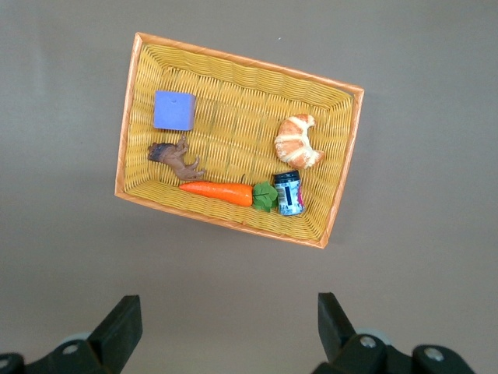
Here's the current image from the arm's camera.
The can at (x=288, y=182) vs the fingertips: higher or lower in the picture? higher
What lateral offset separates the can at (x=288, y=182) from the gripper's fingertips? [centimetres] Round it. 8 cm right
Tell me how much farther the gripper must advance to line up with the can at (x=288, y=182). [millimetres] 381 mm
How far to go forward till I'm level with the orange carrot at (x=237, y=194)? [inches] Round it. 16 in
